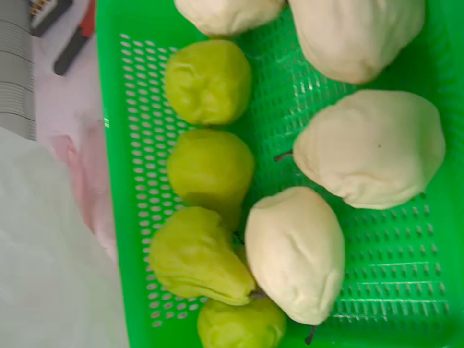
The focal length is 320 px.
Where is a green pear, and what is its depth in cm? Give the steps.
Position in the image: (196, 266)
Endpoints: (173, 214), (214, 298)
Span in pixels = sqrt((214 - 173)**2 + (298 - 214)**2) = 93 px
Real span ~ 6.5 cm
Distance = focal length * real span / span in pixels = 320 * 6.5 / 93 = 22.4 cm
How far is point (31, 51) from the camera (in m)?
0.69
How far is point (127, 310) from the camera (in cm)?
26.6
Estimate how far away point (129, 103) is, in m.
0.28
